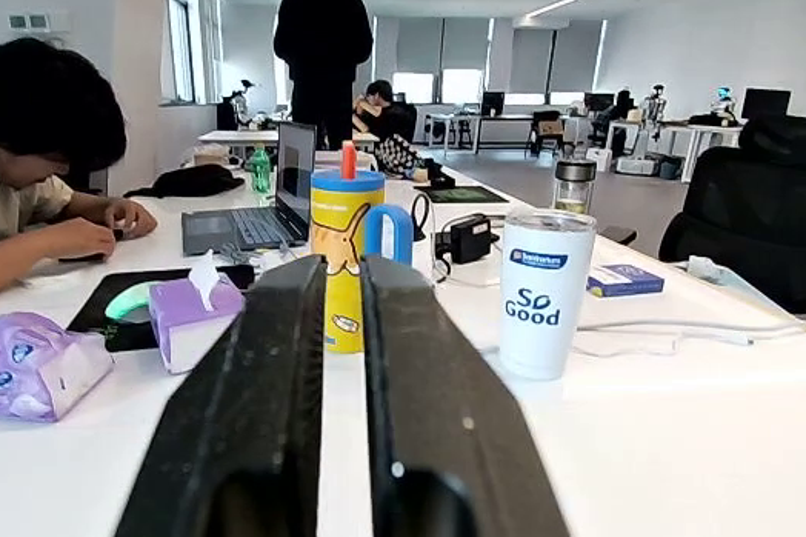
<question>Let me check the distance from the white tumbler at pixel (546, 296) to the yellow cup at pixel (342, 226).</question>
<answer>A string stretched from the white tumbler at pixel (546, 296) to the yellow cup at pixel (342, 226) would measure 21.8 centimeters.</answer>
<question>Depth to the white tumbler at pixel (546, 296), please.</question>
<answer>In camera coordinates, the white tumbler at pixel (546, 296) has a depth of 46.4 centimeters.</answer>
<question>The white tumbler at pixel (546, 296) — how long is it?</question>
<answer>The length of the white tumbler at pixel (546, 296) is about 18.1 centimeters.</answer>
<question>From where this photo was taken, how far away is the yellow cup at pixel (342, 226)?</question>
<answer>The distance from the camera to the yellow cup at pixel (342, 226) is 50.2 centimeters.</answer>
